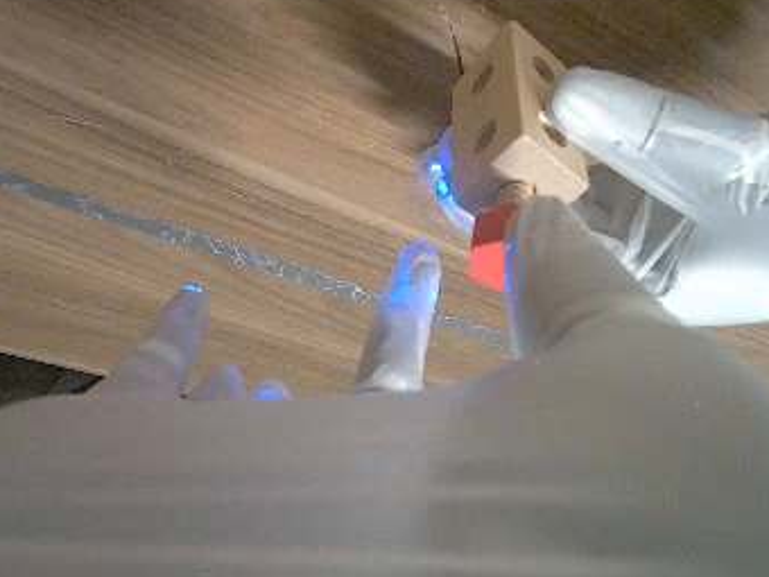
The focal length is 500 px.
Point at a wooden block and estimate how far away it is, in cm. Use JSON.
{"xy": [507, 145], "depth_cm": 16.2}
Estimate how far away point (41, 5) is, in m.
0.248
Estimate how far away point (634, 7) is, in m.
0.241
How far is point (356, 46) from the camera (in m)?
0.259
